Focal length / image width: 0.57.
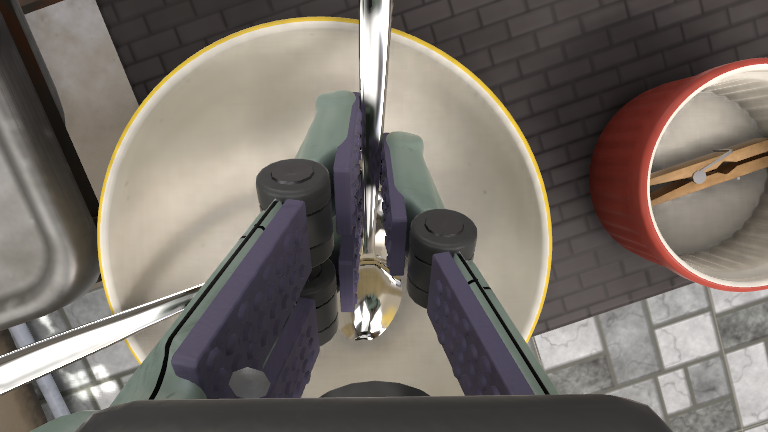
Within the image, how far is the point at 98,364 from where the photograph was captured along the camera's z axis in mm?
971

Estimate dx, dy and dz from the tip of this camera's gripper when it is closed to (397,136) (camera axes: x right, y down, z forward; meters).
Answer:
(0.008, -0.014, 0.002)

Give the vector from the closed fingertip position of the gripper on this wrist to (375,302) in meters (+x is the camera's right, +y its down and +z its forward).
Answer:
(0.000, 0.045, 0.049)

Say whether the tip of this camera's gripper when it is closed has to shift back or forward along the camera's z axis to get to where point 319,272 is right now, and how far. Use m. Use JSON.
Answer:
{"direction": "back", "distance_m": 0.029}

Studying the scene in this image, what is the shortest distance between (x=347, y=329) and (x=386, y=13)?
0.119 meters

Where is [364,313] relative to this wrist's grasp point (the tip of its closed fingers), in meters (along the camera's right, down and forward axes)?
(-0.004, 0.050, 0.051)

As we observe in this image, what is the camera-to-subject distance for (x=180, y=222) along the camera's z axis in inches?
6.92

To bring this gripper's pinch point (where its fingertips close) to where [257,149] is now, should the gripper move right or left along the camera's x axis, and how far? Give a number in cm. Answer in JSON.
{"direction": "left", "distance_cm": 5.0}

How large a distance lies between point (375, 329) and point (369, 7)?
0.398ft

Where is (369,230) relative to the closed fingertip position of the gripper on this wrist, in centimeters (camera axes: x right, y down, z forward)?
(-0.1, 1.5, 1.5)

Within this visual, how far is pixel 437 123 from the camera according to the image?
0.572 feet

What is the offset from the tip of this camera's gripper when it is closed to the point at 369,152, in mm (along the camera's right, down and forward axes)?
(-1, -10, 4)

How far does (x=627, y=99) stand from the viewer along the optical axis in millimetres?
210

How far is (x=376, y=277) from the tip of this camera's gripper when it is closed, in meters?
0.054

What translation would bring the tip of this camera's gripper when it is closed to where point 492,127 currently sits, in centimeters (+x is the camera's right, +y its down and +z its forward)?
(4.1, -2.0, 1.9)

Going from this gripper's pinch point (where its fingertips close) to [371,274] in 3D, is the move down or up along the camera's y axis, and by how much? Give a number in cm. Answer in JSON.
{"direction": "down", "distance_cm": 3.3}

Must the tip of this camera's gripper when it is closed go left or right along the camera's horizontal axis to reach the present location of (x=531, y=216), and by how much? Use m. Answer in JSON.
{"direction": "right", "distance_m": 0.055}

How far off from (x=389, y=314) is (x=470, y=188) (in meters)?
0.061

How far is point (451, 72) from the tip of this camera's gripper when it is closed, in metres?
0.045

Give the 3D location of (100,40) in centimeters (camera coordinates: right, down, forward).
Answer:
(-56.0, -34.6, 87.9)
